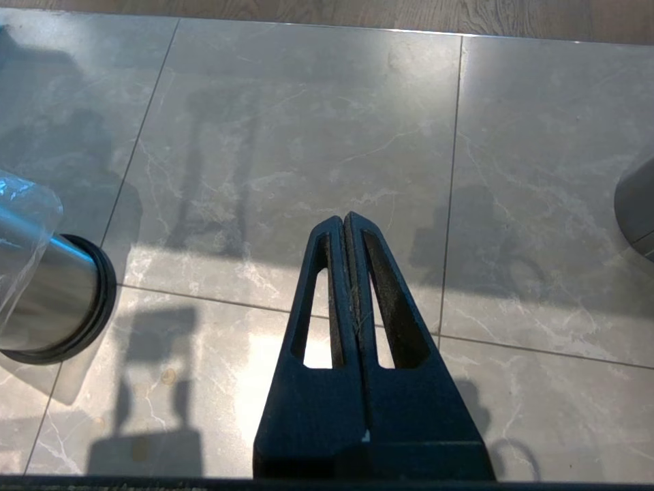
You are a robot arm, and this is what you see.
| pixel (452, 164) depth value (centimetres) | 78.1 |
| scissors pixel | not in the image |
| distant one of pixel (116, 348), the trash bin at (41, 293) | pixel (116, 348) |
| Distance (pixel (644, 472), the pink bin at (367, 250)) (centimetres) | can't see any pink bin |
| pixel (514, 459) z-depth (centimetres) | 62.1 |
